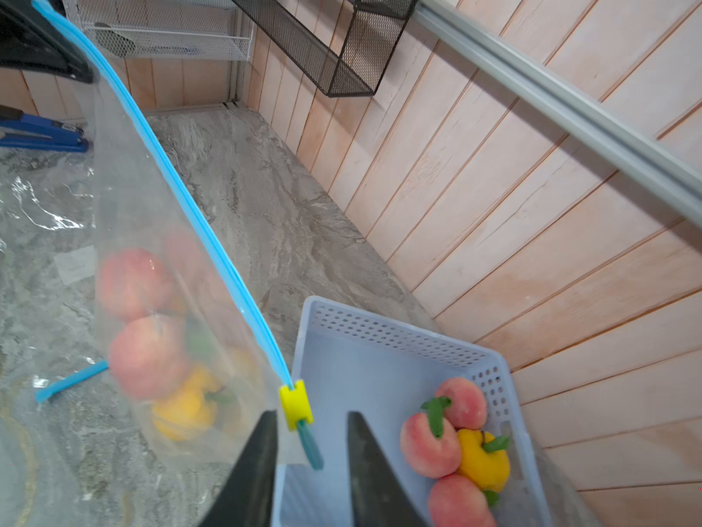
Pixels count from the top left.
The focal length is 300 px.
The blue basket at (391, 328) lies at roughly 467 mm from the camera.
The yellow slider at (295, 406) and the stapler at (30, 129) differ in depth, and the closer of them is the yellow slider.
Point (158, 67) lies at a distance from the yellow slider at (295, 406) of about 855 mm.
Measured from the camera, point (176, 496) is 311 mm away.
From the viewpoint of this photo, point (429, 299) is 614 mm away.
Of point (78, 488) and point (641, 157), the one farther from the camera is point (641, 157).
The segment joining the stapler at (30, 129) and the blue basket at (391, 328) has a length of 693 mm.
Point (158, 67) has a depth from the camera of 649 mm.
